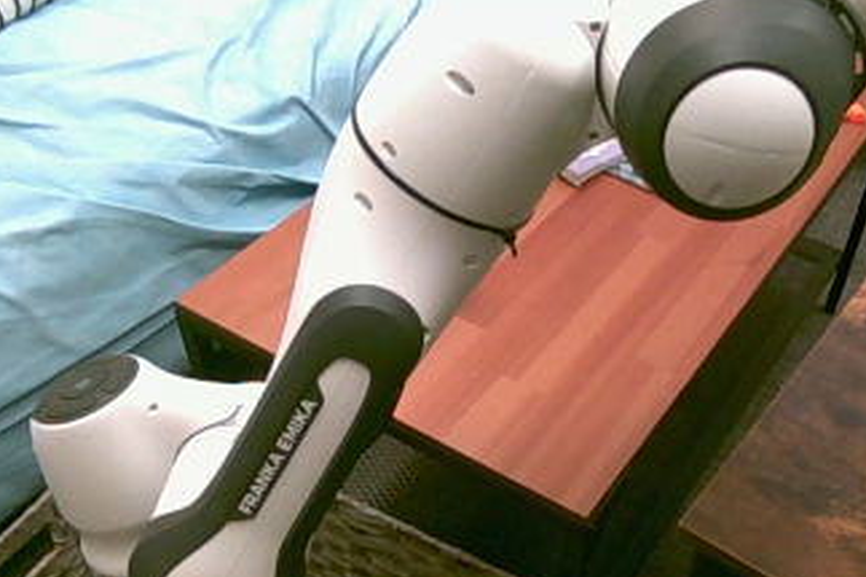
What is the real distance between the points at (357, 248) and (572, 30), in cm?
15.5
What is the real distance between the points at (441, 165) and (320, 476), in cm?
18.3
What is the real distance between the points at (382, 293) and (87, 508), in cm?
26.9
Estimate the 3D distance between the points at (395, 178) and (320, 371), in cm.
10.7
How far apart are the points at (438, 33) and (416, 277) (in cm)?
12.3
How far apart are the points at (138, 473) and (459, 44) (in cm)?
34.5
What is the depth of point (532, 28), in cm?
50.7
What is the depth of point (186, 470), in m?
0.638
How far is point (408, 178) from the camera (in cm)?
54.1
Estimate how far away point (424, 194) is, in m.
0.539
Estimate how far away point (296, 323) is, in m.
0.560
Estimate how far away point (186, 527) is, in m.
0.586
